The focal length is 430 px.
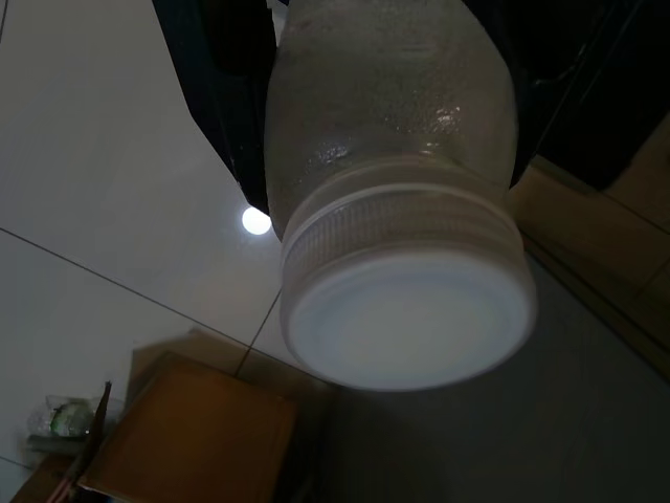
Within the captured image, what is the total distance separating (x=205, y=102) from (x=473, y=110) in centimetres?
4.4

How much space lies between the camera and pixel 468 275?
60mm

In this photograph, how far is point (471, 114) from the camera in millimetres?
68

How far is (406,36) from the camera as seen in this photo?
0.069 metres

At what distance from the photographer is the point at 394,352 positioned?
0.071m

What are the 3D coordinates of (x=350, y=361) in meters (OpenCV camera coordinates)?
(0.002, 0.020, 0.073)

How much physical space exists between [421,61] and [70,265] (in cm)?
84.6

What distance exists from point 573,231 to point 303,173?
1.040 metres

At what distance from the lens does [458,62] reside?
0.224 feet

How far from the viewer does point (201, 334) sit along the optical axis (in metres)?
0.828

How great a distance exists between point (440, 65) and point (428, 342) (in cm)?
4.4

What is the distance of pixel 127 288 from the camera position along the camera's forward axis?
772 mm

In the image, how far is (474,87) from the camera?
6.8 centimetres

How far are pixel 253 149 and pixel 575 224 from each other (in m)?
1.036

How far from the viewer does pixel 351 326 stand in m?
0.066

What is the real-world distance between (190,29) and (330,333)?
0.050 metres

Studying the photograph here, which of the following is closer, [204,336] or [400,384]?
[400,384]

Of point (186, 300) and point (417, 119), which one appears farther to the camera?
point (186, 300)

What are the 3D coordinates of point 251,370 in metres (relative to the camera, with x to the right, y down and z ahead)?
(-0.173, 0.254, 0.871)

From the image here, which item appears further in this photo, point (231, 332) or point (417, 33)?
point (231, 332)

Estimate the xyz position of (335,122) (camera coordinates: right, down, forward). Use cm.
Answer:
(0.0, -2.0, 6.7)
